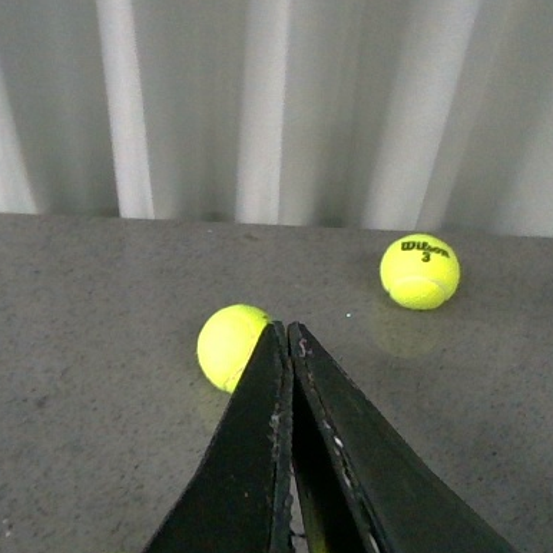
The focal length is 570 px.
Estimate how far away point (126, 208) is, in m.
0.649
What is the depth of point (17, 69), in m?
0.554
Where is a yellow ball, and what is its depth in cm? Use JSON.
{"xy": [420, 270], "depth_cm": 50.3}
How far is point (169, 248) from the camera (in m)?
0.602
